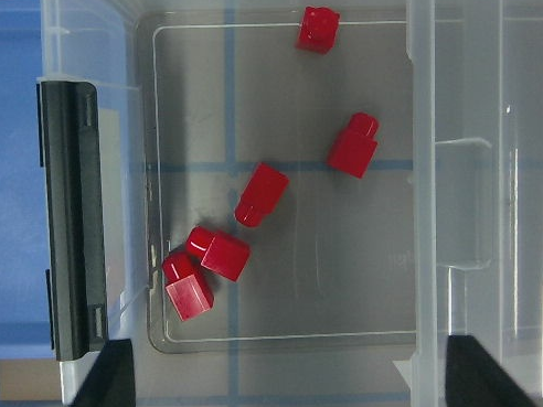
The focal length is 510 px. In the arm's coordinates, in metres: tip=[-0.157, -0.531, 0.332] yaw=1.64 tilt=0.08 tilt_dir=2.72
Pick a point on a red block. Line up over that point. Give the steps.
Red block: pixel (267, 184)
Going straight down, the gripper lands at: (251, 213)
Gap right in the picture: about 0.016 m
Gap up in the picture: about 0.026 m
Picture right, in the arm's axes = (cos(yaw), sin(yaw)) = (cos(1.64), sin(1.64)) = (-0.069, 0.998)
Picture up, in the arm's axes = (-sin(yaw), cos(yaw)) = (-0.998, -0.069)
Move = gap right * picture right + gap up * picture up = 0.016 * (-0.069, 0.998) + 0.026 * (-0.998, -0.069) = (-0.027, 0.014) m
Target = tip + move = (-0.157, -0.531) + (-0.027, 0.014) = (-0.184, -0.517) m
Distance to move = sqrt((-0.027)^2 + 0.014^2) = 0.030 m
Lined up before the move (within 0.02 m)? 0.030 >= 0.02, so no
